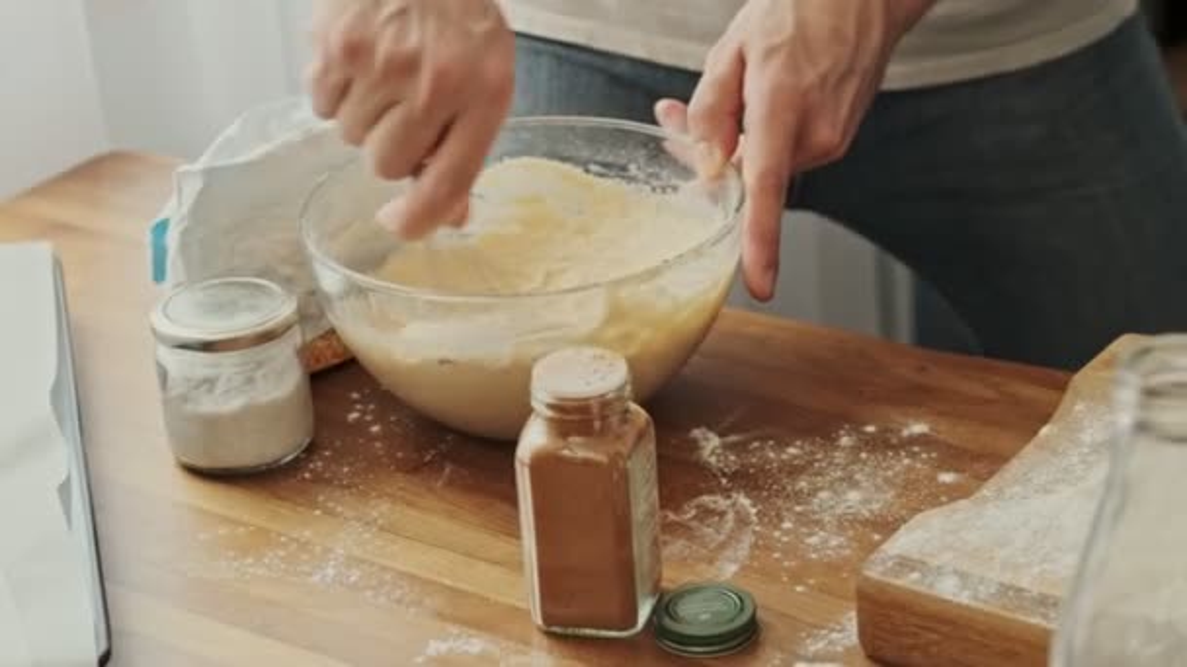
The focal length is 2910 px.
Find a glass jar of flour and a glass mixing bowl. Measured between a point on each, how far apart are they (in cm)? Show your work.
Glass jar of flour: at (233, 375), depth ≈ 151.9 cm
Glass mixing bowl: at (520, 328), depth ≈ 149.2 cm
Offset across the image ≈ 15.3 cm
Depth offset = 151.9 − 149.2 = 2.7 cm
Straight-line distance = √(offset across the image² + depth offset²) = √(15.3² + 2.7²) = 15.5 cm
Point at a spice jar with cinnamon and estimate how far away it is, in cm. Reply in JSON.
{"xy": [588, 498], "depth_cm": 134.9}
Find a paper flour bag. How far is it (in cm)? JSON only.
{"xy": [254, 211], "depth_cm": 162.4}
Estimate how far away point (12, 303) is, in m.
1.677
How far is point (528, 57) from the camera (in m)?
1.868
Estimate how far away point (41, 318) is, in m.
1.655
